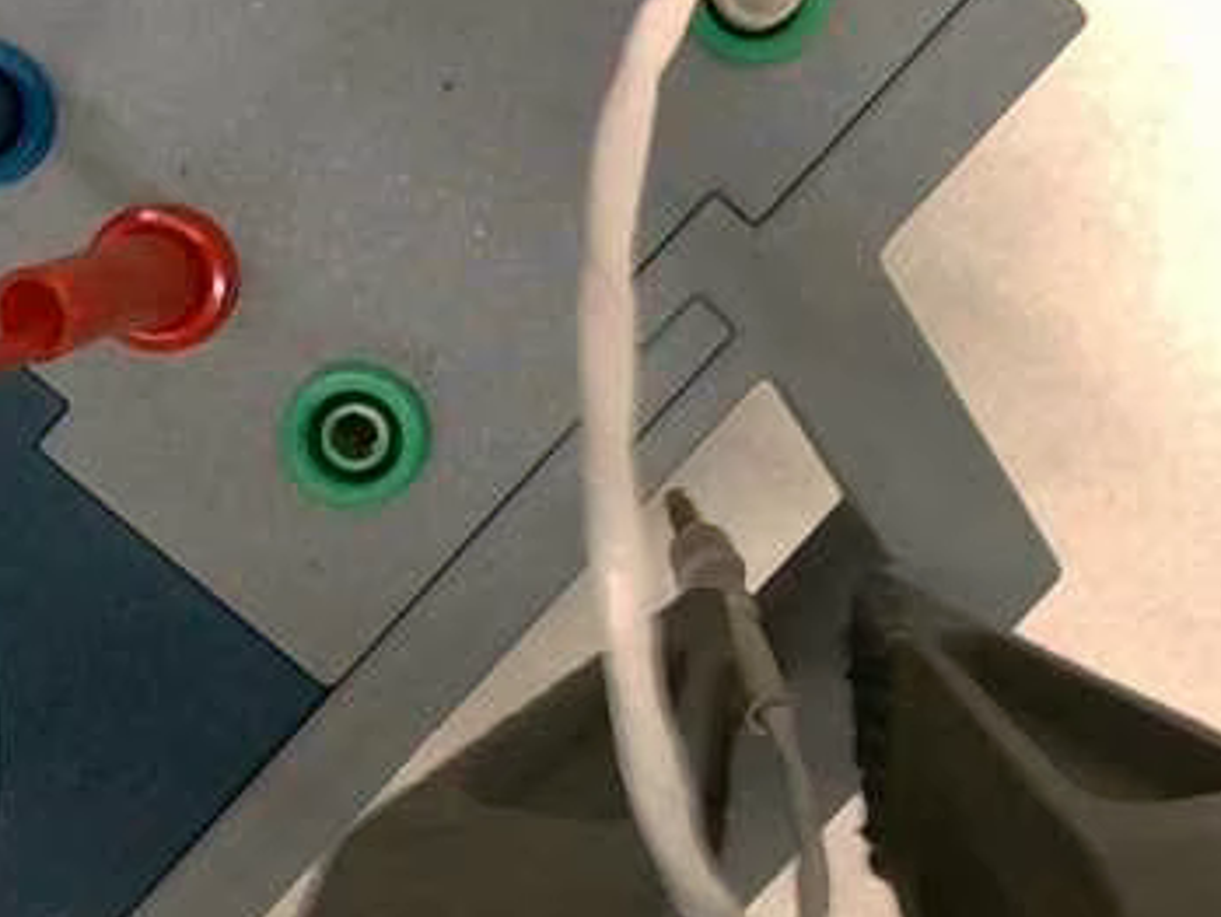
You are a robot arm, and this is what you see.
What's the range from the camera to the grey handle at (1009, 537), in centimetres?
15.0

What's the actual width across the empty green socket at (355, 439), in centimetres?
1.4

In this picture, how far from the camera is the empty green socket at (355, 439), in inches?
5.7

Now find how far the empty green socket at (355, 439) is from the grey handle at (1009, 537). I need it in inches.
2.6

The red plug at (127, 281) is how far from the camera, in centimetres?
12.2

